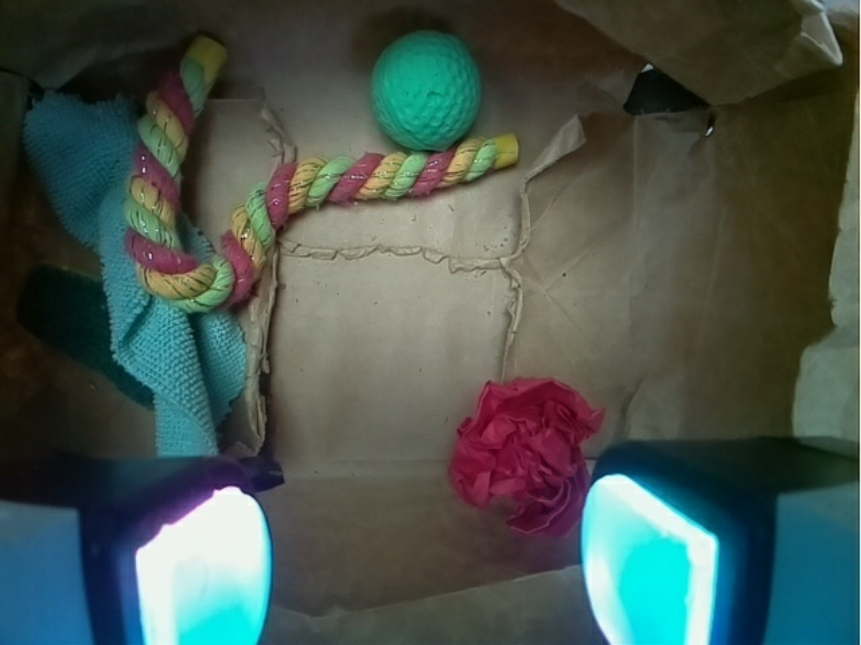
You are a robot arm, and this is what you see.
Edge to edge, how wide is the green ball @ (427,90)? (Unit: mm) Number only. 42
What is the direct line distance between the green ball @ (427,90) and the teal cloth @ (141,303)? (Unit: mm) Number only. 127
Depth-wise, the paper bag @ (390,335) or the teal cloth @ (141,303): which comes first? teal cloth
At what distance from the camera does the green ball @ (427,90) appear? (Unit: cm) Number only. 15.6
